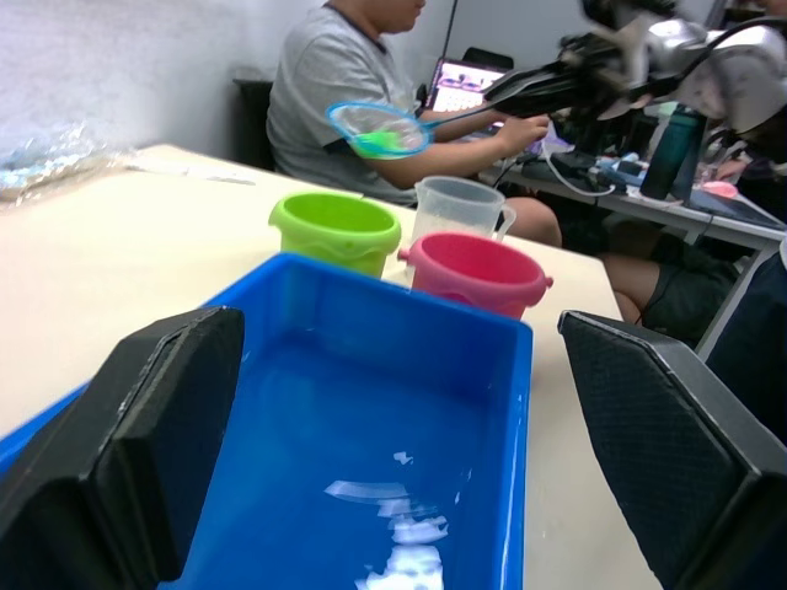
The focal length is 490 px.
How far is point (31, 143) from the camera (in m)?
0.63
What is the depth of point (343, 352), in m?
0.37
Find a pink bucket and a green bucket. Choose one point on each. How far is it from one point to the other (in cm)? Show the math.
Pink bucket: pixel (482, 263), depth ≈ 45.5 cm
Green bucket: pixel (348, 234), depth ≈ 39.2 cm
Difference across the image ≈ 12.2 cm
Depth difference = 45.5 - 39.2 = 6.3 cm
Total distance = √(difference across the image² + depth difference²) = √(12.2² + 6.3²) = 13.7 cm
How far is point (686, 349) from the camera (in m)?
0.07
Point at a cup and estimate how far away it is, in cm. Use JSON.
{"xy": [451, 203], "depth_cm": 51.1}
